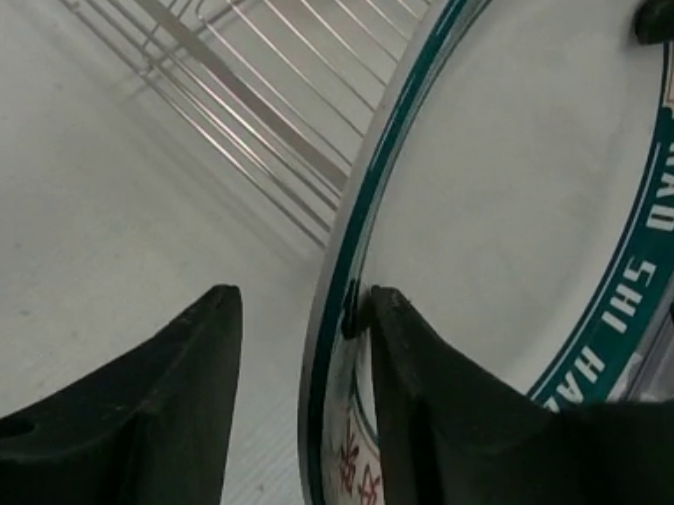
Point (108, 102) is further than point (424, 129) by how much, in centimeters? 29.4 cm
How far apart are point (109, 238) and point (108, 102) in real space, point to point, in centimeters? 9.6 cm
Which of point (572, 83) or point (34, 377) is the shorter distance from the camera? point (572, 83)
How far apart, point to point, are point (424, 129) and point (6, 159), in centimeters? 33.2 cm
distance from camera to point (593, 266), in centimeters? 24.1 cm
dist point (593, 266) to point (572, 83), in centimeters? 7.3 cm
